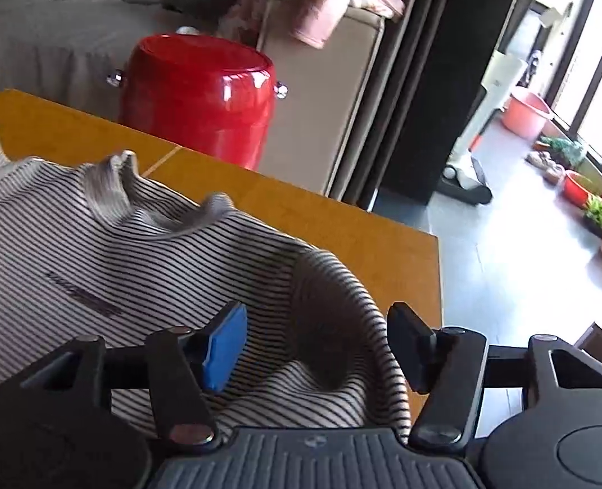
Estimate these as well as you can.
further back: pixel 204,157 or pixel 130,339 ... pixel 204,157
distance camera to pixel 510,169 (inches) ... 91.2
pixel 100,230 distance from lens (inches) ... 9.9
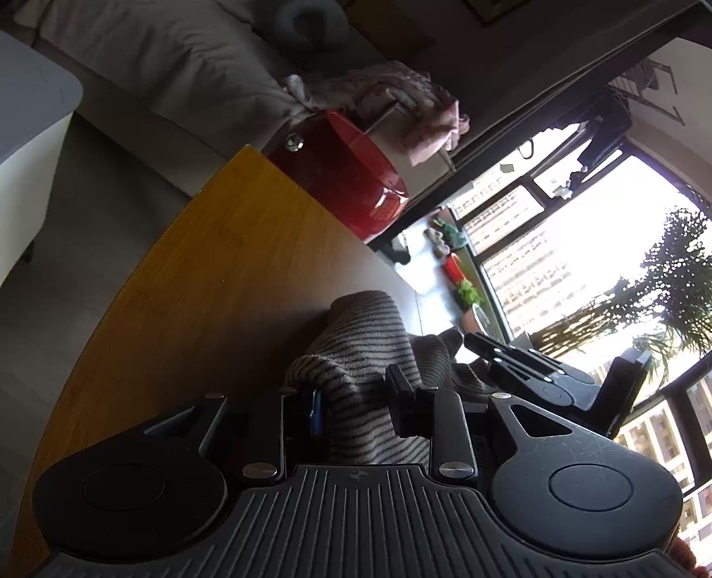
further back: pixel 115,158 or pixel 458,286 ... pixel 458,286
distance camera to pixel 425,94 (inches) ... 29.0
pixel 103,186 distance from lens (inches) ... 25.8
